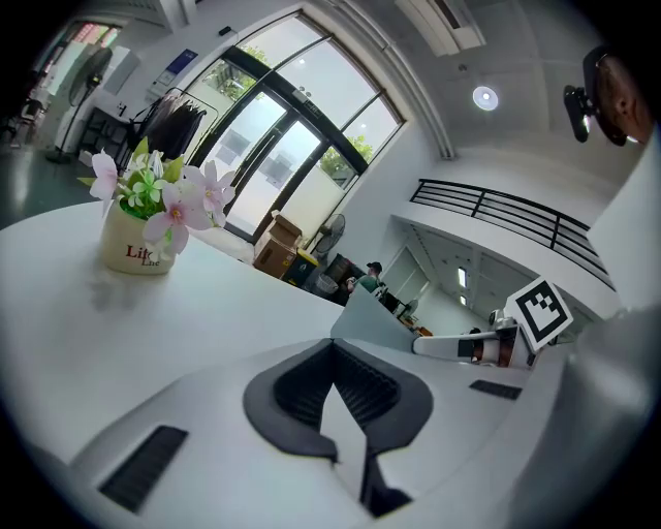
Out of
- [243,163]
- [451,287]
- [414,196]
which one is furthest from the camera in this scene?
[451,287]

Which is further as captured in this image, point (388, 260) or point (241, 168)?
point (388, 260)

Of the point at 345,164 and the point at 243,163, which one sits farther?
the point at 345,164

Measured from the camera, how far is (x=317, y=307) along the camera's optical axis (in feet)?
1.58

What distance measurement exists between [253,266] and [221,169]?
1.68 m

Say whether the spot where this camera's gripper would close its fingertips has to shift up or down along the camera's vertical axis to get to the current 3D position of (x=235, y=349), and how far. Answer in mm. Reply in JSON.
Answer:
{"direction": "down", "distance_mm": 61}

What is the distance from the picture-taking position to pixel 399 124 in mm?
2801

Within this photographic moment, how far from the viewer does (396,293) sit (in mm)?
5192

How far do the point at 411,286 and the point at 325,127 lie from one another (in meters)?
5.63

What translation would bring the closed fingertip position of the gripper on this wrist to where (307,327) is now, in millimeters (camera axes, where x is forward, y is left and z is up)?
(235, 62, -92)

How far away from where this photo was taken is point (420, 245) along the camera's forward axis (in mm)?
4482

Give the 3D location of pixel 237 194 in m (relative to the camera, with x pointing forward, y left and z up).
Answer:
(2.248, 1.554, 1.158)

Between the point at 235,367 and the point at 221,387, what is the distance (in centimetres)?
3.5

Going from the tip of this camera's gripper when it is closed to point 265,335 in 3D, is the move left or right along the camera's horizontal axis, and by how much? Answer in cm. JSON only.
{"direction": "left", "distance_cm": 11.7}

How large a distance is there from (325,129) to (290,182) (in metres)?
1.18

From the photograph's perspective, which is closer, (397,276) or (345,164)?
(345,164)

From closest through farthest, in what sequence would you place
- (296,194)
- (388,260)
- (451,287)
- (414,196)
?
(296,194), (414,196), (388,260), (451,287)

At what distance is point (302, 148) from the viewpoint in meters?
2.37

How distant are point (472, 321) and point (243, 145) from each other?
28.427ft

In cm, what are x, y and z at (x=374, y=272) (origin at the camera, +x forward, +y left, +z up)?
(229.1, -65.8, -12.0)

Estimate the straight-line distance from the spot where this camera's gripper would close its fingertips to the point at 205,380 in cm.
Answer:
15.2

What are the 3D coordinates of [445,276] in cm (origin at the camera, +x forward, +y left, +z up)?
(500.5, -424.9, -44.9)

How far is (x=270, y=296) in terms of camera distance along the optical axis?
0.35m

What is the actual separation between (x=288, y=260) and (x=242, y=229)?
113.6cm

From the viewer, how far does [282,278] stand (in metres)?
2.34

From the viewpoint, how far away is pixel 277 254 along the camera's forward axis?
216.0 cm

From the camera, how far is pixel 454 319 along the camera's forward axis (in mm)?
5227
